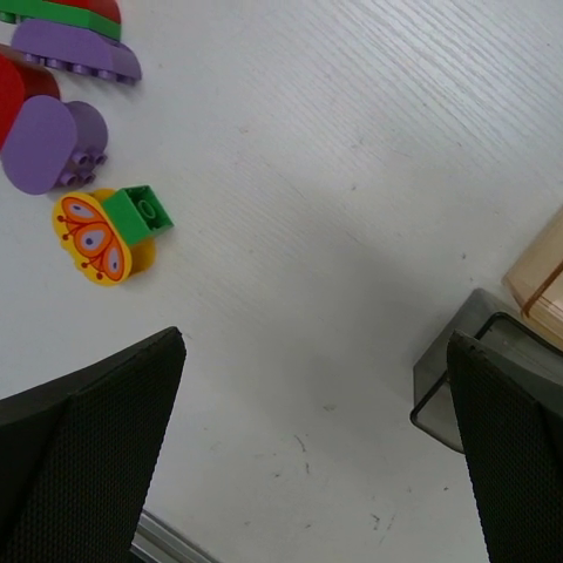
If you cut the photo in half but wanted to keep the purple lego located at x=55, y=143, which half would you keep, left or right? Left
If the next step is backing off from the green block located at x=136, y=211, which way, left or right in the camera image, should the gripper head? Right
